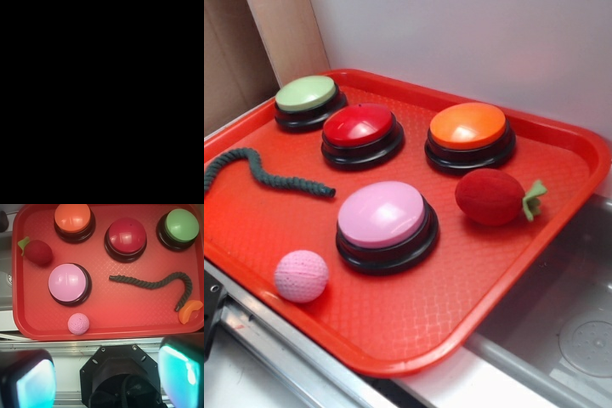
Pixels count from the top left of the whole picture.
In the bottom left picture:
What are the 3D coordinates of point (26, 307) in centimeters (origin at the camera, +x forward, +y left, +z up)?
(29.8, 15.9, -0.3)

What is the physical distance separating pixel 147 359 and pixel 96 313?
0.444 feet

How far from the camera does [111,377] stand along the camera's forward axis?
19.8 centimetres

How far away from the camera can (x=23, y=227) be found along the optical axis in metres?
0.303

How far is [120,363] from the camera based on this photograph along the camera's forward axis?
0.234 meters

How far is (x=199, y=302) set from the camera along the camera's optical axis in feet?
0.899

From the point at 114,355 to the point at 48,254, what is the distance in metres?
0.238

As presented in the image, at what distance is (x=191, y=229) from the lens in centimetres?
26.0

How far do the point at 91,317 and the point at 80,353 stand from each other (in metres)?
0.077

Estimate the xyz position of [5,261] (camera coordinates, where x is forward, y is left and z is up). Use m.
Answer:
(0.309, 0.218, 0.100)

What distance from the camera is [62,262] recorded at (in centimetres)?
29.8

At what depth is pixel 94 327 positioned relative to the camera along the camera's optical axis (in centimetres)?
29.0

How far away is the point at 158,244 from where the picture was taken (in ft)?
0.963

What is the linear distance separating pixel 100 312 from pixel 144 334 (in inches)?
3.88
